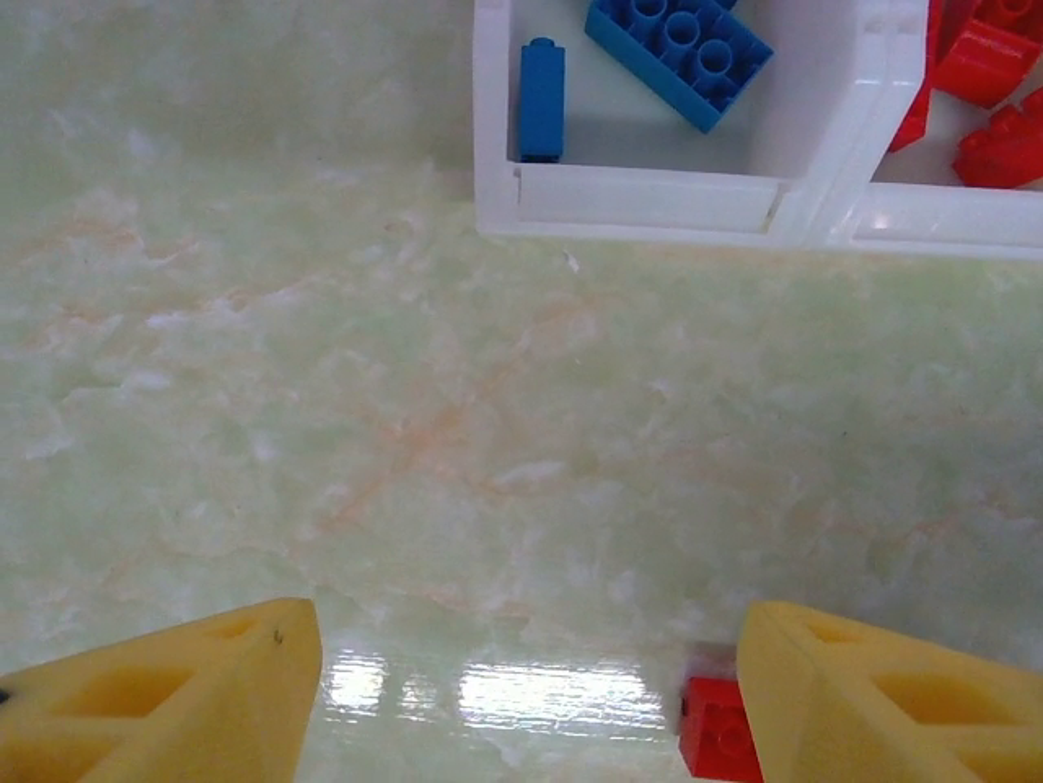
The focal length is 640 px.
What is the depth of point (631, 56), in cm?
24.4
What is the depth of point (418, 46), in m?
0.257
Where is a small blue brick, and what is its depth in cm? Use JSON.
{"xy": [541, 77], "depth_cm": 22.5}
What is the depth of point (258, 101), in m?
0.256
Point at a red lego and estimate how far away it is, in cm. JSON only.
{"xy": [719, 751], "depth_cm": 25.0}
